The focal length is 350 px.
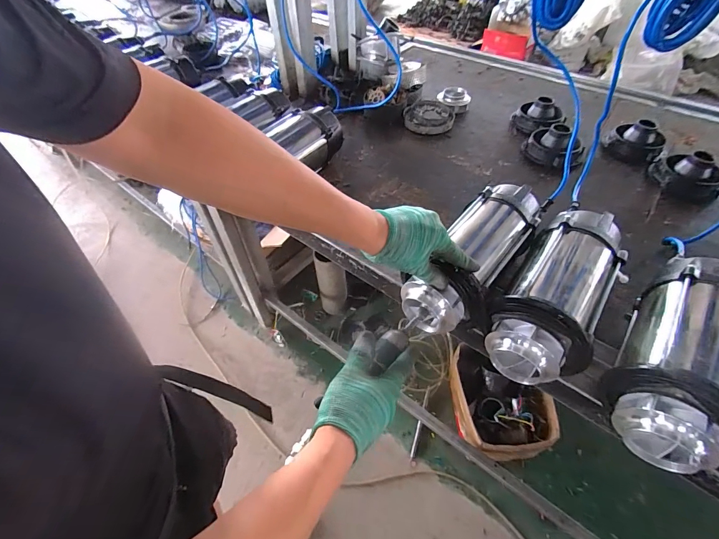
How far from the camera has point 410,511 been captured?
1082mm

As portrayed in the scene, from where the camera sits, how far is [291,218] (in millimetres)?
379

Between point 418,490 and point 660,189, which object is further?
point 418,490

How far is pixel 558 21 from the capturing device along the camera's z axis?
0.598 m

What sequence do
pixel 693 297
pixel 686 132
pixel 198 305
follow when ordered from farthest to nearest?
pixel 198 305
pixel 686 132
pixel 693 297

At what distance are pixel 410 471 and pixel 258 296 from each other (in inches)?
32.66

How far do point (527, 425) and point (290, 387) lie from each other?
828mm

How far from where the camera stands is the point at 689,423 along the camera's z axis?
1.220 feet

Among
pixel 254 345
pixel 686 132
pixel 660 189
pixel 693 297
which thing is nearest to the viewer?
pixel 693 297

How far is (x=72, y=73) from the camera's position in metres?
0.233

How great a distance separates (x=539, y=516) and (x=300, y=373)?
915 millimetres

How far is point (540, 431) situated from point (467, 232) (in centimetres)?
89.2

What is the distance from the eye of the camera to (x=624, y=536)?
1.038m

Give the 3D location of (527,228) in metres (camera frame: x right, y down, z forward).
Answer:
(0.278, -0.069, 0.574)

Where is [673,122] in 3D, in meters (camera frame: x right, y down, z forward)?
(0.929, -0.435, 1.027)

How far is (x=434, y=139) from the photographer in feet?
3.186

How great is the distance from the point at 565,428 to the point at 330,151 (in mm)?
1223

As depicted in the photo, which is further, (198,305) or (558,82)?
(198,305)

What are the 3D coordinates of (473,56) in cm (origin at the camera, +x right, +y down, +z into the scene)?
(44.5, -83.2, 135.5)

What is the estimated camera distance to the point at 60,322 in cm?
21.2

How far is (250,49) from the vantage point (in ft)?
4.397

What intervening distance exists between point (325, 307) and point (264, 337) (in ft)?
0.926

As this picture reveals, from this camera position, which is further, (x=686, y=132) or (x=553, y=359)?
(x=686, y=132)
